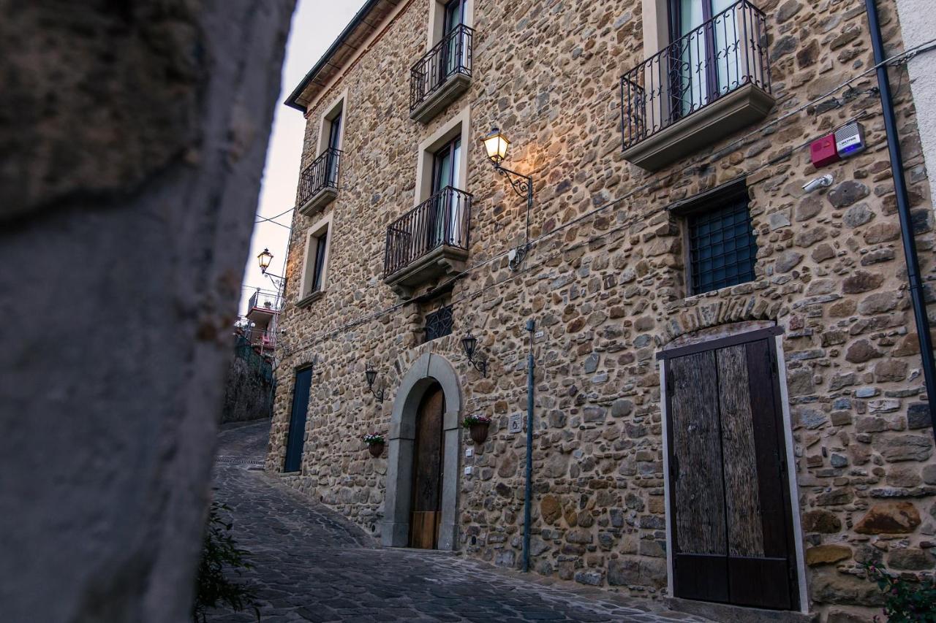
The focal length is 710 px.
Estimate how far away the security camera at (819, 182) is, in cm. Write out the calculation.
Opposite edges: (802, 189), (833, 177)
Physical size ≈ 24.5 cm
Size in the image = √((833 − 802)² + (189 − 177)²) = 33 px
Distance from the camera = focal length × physical size ÷ size in the image = 710 × 24.5 ÷ 33 = 527.1 cm
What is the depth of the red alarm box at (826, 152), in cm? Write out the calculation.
Opposite edges: (819, 137), (826, 165)
Physical size ≈ 20.9 cm
Size in the image = √((826 − 819)² + (165 − 137)²) = 29 px
Distance from the camera = focal length × physical size ÷ size in the image = 710 × 20.9 ÷ 29 = 511.7 cm
